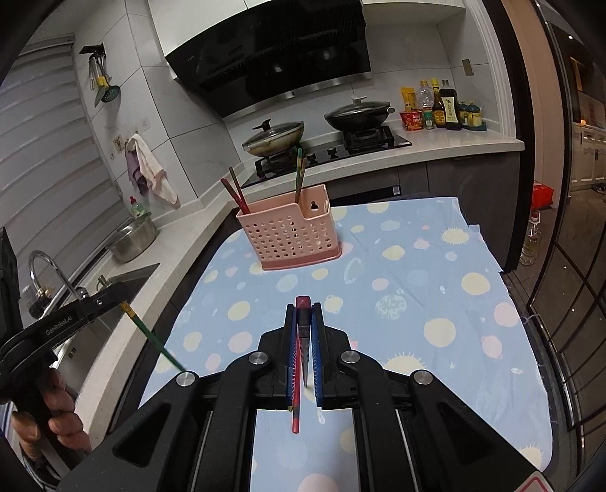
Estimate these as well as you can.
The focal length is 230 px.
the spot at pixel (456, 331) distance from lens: 27.2 cm
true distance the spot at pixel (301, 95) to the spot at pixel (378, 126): 50.3 cm
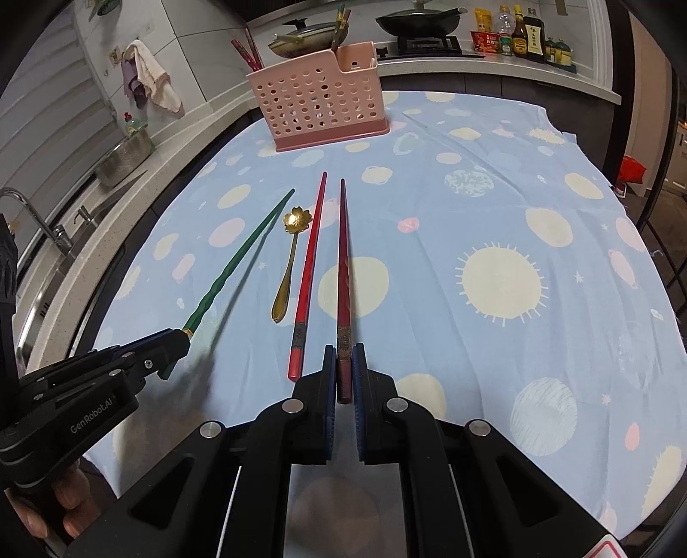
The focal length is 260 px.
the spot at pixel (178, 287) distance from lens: 24.5 cm
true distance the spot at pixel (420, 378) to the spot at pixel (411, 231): 11.9 cm
